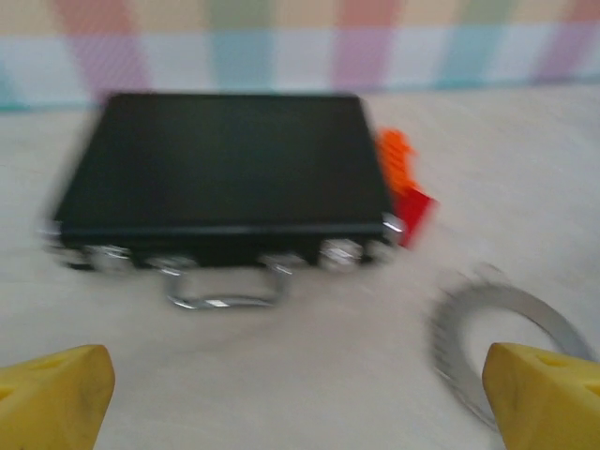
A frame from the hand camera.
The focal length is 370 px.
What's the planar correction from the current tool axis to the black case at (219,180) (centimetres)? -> left 6.8, then down 3.6
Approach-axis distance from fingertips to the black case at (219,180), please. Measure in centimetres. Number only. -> 24.9
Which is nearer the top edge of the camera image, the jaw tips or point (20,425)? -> the jaw tips
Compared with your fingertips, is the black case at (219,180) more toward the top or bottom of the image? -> top
